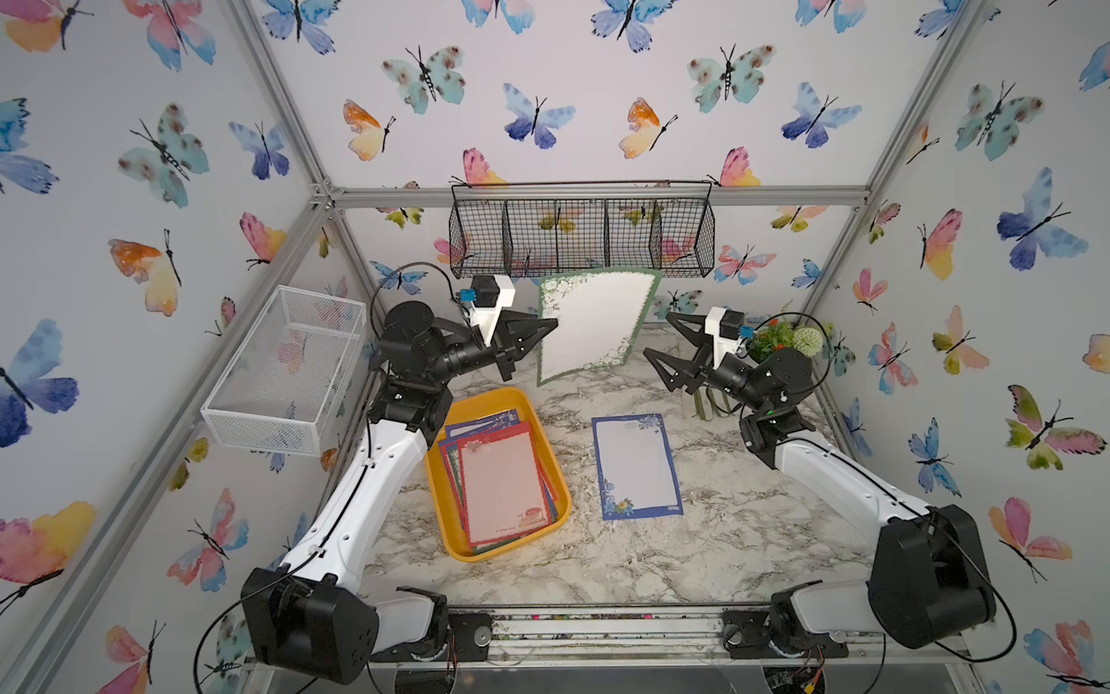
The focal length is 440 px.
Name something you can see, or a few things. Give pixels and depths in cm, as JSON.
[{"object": "yellow plastic storage tray", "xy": [503, 401], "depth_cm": 99.9}, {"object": "red stationery paper", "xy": [497, 467], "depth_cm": 130.1}, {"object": "stack of stationery papers", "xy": [494, 468], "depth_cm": 129.5}]
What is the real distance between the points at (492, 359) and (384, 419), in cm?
15.5
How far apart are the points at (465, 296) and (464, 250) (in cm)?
56.4
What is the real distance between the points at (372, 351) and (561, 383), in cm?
54.9
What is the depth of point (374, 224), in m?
1.022
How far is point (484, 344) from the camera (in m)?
0.579
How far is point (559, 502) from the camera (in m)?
0.902
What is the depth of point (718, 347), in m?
0.628
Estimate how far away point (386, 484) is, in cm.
47.2
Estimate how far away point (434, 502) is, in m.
0.844
